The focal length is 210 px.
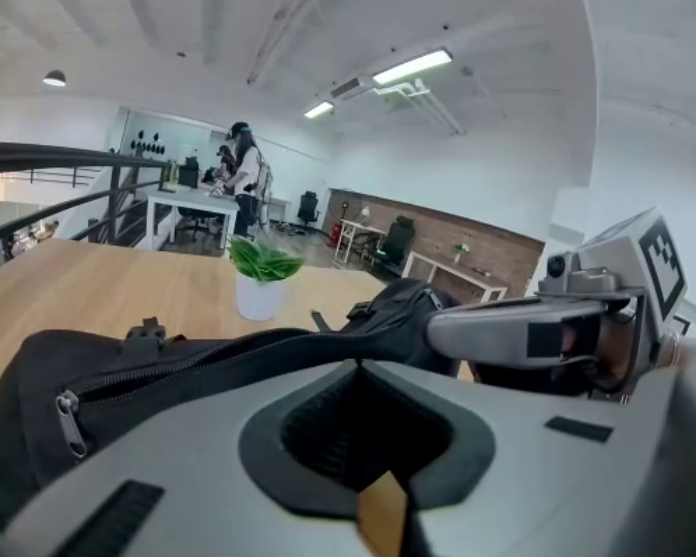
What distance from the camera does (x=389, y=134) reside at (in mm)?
3906

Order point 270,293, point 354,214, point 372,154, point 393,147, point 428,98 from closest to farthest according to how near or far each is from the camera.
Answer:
1. point 270,293
2. point 428,98
3. point 393,147
4. point 372,154
5. point 354,214

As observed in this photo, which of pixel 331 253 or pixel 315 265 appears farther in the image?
pixel 331 253

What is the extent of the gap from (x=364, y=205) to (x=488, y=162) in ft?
9.260

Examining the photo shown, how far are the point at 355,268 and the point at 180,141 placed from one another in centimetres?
578.2

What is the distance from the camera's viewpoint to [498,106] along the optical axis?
1896 mm

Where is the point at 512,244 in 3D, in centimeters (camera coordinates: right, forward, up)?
(215.4, 230.9, 40.4)

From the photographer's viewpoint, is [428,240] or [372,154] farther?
[372,154]

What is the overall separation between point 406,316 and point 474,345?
11.5 cm

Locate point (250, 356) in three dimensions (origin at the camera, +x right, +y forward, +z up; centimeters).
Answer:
(-5.9, 12.0, -4.9)

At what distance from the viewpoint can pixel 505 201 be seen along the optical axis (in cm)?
230.4

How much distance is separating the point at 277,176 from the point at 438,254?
462.7cm

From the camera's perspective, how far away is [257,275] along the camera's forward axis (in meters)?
0.350

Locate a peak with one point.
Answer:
[396,300]

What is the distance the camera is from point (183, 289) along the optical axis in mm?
402

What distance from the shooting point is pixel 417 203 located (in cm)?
347.7

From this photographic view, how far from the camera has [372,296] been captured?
714 mm

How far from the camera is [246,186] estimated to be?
203.0 cm
